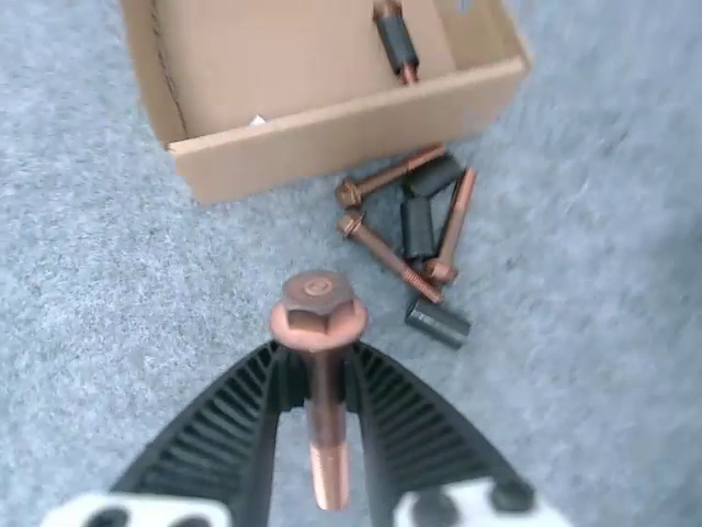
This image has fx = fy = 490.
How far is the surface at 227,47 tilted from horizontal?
0°
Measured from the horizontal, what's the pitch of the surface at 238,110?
0°
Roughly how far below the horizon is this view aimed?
76°
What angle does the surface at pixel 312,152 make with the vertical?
0°
